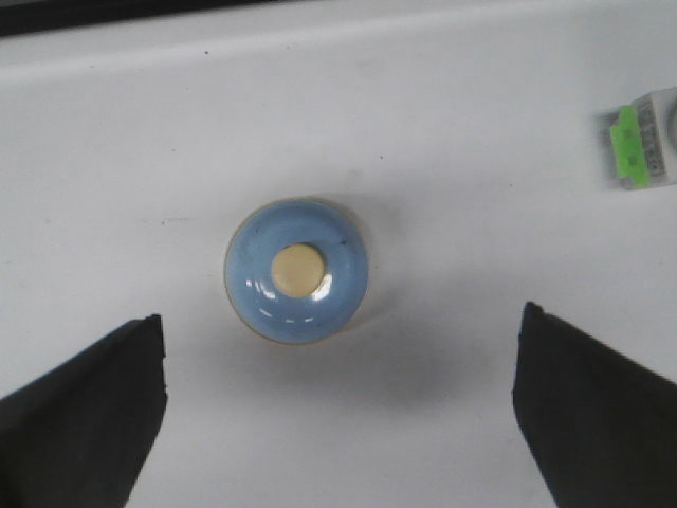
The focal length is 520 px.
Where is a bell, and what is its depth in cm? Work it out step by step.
Location: (297, 271)
Edges: (296, 198), (296, 344)
Apparent size = 344 - 198 = 146 px
Actual size ≈ 5.9 cm
Distance = focal length * actual size / apparent size = 520 * 5.9 / 146 = 21.0 cm
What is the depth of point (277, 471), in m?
0.231
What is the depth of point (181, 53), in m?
0.245
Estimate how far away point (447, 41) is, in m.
0.257
